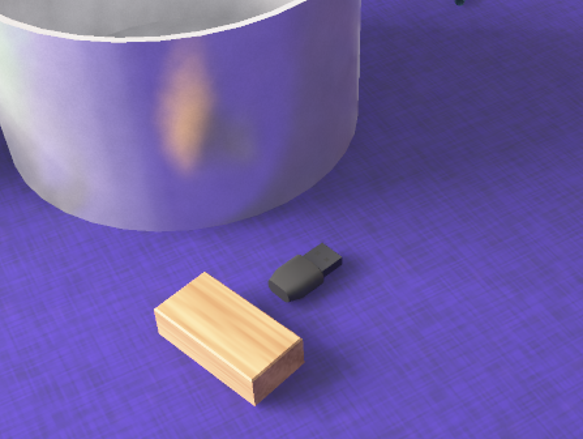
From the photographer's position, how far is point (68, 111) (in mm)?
377

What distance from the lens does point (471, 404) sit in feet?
1.120

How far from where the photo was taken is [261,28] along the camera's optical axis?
1.173 feet

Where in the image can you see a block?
(230, 337)

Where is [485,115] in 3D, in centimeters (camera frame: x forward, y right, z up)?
(46.2, 9.4, 5.0)

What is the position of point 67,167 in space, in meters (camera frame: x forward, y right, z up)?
(0.403, -0.090, 0.021)

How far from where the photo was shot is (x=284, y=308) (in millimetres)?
379

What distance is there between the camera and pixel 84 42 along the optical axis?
1.149 ft

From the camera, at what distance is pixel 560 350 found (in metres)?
0.356

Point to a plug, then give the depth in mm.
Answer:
[304, 273], 380 mm

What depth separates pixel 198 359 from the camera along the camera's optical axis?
0.359 metres

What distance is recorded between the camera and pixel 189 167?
39.1 centimetres

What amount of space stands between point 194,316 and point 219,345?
1.7 cm
